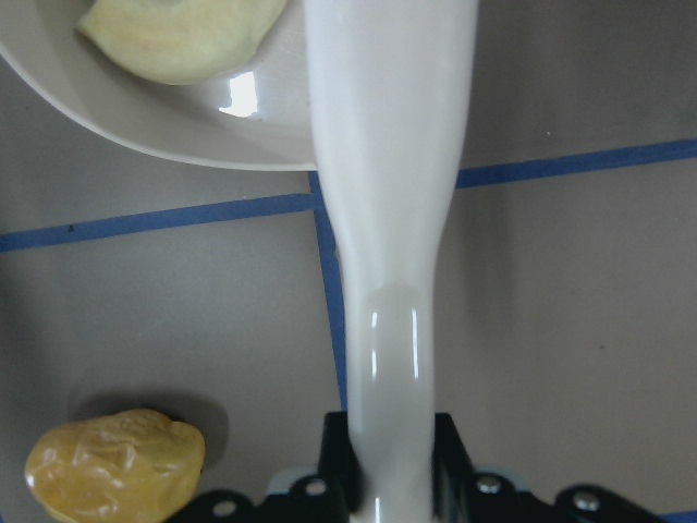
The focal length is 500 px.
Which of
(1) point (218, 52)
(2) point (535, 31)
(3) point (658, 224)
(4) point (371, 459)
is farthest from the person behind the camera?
(3) point (658, 224)

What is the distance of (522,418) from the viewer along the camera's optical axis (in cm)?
30.9

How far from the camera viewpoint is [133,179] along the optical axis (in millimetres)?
270

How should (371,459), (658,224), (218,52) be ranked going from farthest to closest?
(658,224) → (218,52) → (371,459)

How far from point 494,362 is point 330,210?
0.679 ft

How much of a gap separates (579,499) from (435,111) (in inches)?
3.54

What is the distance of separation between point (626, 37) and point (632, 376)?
0.19 m

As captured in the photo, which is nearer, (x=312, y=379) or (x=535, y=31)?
(x=535, y=31)

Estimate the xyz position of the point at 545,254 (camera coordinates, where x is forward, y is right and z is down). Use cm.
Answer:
(28.3, 10.7, -0.2)

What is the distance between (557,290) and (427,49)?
211mm

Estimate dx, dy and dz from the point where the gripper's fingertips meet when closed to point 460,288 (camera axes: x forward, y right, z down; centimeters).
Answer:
(12.8, 4.9, -4.3)

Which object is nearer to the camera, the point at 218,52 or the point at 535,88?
the point at 218,52

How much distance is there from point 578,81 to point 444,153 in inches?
7.11

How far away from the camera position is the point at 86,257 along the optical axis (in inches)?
11.10

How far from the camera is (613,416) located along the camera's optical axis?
0.31m

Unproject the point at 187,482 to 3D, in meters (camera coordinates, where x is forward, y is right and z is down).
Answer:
(0.276, -0.092, 0.123)

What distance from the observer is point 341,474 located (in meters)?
0.12

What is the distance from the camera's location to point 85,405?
30.6cm

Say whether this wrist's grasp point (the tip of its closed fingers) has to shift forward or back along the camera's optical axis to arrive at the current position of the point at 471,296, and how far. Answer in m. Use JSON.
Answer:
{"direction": "forward", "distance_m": 0.129}

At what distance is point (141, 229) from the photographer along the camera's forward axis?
0.911 feet

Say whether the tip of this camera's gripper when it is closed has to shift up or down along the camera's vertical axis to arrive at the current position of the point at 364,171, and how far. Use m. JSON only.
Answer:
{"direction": "up", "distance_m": 0.080}

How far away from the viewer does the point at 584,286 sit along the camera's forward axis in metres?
0.29

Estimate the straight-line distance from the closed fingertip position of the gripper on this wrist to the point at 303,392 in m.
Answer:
0.15

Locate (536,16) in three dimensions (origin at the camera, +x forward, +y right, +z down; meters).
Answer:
(0.252, 0.091, -0.121)

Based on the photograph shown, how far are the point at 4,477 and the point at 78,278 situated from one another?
150 millimetres

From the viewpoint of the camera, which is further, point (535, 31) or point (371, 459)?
point (535, 31)

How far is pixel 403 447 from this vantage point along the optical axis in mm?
127
